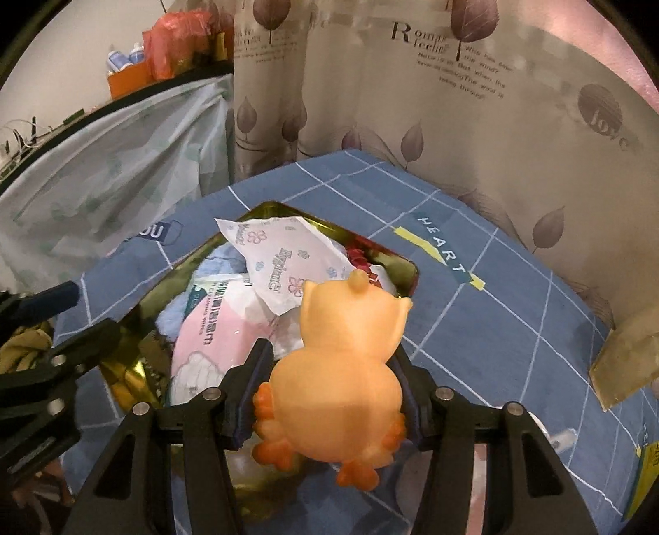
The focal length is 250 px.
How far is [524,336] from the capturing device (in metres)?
0.224

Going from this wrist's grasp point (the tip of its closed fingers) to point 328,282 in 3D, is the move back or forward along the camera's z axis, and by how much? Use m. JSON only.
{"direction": "back", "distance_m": 0.028}

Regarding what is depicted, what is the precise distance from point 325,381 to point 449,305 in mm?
218

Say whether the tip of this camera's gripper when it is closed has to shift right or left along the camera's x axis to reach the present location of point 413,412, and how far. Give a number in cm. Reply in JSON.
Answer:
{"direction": "right", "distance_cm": 2.7}

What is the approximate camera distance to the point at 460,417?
0.062 metres

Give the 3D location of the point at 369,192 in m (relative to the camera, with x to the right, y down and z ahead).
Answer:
(0.064, -0.134, 0.373)

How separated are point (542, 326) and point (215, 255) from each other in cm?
38.1

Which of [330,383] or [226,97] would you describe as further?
[226,97]

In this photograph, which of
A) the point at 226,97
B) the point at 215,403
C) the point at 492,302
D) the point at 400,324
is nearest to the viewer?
the point at 215,403

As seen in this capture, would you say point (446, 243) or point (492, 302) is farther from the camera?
point (446, 243)

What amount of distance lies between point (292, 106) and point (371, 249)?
52.0 centimetres

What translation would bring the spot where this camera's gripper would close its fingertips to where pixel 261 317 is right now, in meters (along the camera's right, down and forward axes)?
(-0.039, -0.015, 0.011)

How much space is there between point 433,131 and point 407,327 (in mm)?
337

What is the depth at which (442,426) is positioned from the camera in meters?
0.064

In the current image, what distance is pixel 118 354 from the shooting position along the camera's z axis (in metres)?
0.151

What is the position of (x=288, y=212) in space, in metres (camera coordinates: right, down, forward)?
(-0.041, -0.069, 0.255)

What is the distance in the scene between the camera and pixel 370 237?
12.10 inches

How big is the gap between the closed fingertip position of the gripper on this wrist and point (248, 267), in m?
0.073

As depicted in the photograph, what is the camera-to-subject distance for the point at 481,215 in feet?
1.220

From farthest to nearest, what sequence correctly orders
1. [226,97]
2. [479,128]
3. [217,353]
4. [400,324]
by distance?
1. [226,97]
2. [479,128]
3. [217,353]
4. [400,324]

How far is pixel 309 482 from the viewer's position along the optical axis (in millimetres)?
136

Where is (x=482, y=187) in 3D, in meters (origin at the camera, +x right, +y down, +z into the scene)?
(0.258, -0.153, 0.346)

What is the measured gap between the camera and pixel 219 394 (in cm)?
7.4

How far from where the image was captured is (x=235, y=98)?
0.439m

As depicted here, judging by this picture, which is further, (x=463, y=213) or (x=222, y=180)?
(x=222, y=180)

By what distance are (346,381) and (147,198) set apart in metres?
0.751

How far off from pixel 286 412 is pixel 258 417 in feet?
0.042
